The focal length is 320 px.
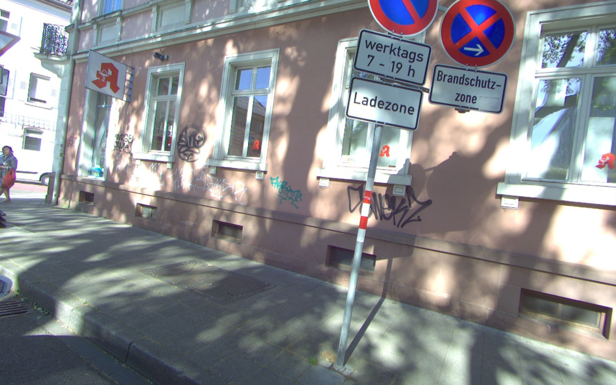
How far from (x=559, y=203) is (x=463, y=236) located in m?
1.04

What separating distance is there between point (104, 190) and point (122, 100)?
2.23m

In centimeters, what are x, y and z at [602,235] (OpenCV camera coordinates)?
(308, 34, 333)

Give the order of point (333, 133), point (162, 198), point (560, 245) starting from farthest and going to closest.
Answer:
point (162, 198) > point (333, 133) > point (560, 245)

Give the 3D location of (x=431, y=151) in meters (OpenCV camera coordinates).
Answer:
(1.64, -0.64, 4.27)

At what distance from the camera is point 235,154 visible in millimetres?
6637

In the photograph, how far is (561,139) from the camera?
13.2ft

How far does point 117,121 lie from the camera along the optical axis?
802 cm

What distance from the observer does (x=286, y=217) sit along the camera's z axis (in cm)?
520

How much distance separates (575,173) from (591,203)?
44 centimetres

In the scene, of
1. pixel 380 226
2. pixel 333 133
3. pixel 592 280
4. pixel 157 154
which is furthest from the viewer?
pixel 157 154

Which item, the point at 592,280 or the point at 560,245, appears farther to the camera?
the point at 560,245

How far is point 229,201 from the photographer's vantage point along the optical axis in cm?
598

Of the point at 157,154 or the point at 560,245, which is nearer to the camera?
the point at 560,245

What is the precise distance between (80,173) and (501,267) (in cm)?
1028

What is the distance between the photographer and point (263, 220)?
18.0 feet

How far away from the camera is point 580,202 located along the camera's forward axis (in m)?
3.37

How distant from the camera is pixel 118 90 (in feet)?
24.9

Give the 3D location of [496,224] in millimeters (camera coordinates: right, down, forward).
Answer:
(2253, 268, 3815)

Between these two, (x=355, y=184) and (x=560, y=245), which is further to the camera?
(x=355, y=184)

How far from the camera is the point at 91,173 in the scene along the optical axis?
9115mm

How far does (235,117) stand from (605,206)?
586cm

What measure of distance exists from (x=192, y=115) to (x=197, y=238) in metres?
2.48
